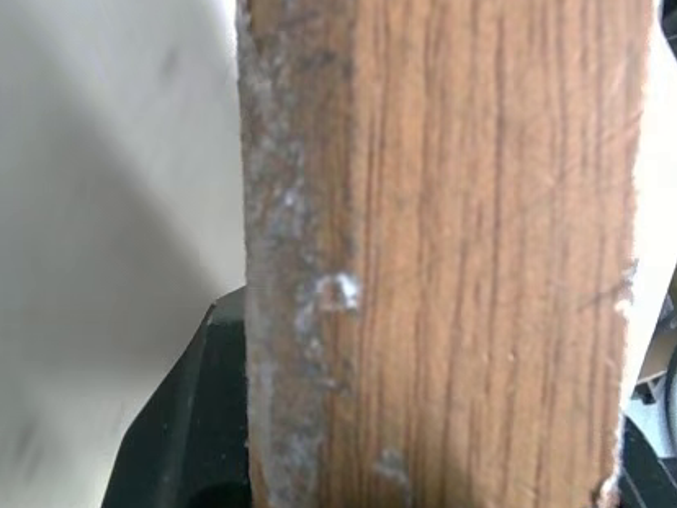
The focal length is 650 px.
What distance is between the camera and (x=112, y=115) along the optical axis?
145 millimetres

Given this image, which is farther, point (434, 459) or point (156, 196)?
point (156, 196)

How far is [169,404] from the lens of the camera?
0.228ft

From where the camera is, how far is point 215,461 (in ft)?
0.203

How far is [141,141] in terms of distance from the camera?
0.149m

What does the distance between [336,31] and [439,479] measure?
0.126 ft

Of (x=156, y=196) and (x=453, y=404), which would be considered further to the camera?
(x=156, y=196)

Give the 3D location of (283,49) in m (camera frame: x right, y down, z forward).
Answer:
(-0.005, -0.017, 0.053)

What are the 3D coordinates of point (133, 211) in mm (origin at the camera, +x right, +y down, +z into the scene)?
(-45, -9, 140)

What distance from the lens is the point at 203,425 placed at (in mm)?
65

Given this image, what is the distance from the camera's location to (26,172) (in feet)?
0.413

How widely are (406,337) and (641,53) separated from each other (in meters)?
0.030

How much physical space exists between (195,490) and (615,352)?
0.040m

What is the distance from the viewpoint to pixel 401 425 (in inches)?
2.17

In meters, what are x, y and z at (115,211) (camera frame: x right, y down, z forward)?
(-0.048, -0.009, 0.137)

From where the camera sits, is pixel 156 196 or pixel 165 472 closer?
pixel 165 472

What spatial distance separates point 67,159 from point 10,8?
0.117 ft

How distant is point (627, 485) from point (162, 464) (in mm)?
48

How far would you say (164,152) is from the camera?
0.500ft

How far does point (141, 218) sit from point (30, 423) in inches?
1.97

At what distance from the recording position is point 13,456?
0.108 m
